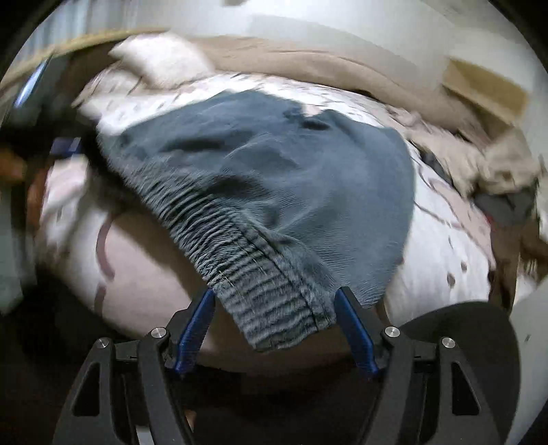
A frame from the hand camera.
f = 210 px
which one is more distant the point at (x=245, y=143) or the point at (x=323, y=229)

The point at (x=245, y=143).

which one is more distant the trousers at (x=291, y=164) or the point at (x=220, y=217)

The trousers at (x=291, y=164).

which one is more distant the point at (x=147, y=266) or the sheet at (x=445, y=246)

The sheet at (x=445, y=246).

which one is more distant the point at (x=423, y=192) or the point at (x=347, y=99)

The point at (x=347, y=99).

In this picture, how far from the camera is the point at (x=380, y=74)? A rough figure will do.

It's 83 cm away.

